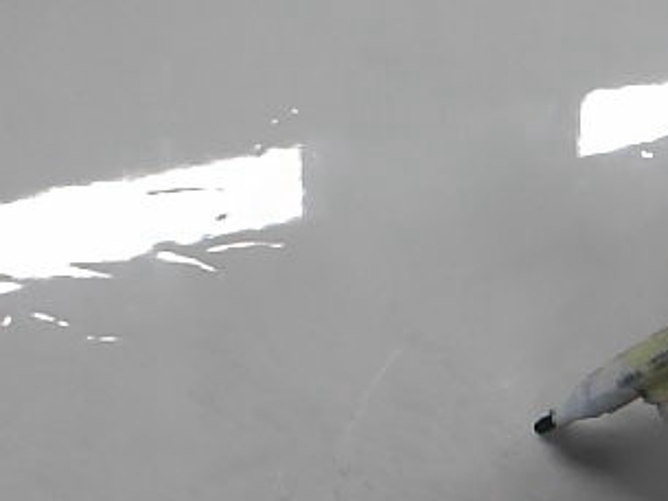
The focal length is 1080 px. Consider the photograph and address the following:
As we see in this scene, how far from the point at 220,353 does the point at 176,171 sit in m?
0.062

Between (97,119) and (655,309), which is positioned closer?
(97,119)

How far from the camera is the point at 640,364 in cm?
35.1

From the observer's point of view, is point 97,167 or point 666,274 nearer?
point 97,167

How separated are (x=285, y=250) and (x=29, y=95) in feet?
0.303

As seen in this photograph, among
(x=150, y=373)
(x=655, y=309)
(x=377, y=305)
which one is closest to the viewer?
(x=150, y=373)

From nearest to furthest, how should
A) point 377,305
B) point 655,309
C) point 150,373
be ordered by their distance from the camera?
point 150,373
point 377,305
point 655,309

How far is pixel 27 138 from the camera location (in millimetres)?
329

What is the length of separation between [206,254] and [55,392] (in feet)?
0.217

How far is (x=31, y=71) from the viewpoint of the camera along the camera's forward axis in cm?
33.9

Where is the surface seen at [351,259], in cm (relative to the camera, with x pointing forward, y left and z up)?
(36.2, -0.6, -0.3)

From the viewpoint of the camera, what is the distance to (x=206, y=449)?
31.1cm

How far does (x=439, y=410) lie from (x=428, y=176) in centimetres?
9.0

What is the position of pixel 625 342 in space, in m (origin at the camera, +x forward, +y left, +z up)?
(0.397, -0.108, -0.034)

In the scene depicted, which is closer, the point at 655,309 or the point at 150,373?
the point at 150,373

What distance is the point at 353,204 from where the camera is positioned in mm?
372

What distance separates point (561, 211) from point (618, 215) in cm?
2.8

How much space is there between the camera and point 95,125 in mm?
341

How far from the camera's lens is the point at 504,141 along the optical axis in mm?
416

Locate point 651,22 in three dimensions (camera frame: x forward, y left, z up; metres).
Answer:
(0.485, -0.142, 0.101)

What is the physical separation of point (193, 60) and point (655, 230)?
0.195 m

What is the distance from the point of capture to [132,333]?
12.48 inches

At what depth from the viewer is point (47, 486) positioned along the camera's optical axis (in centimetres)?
28.8
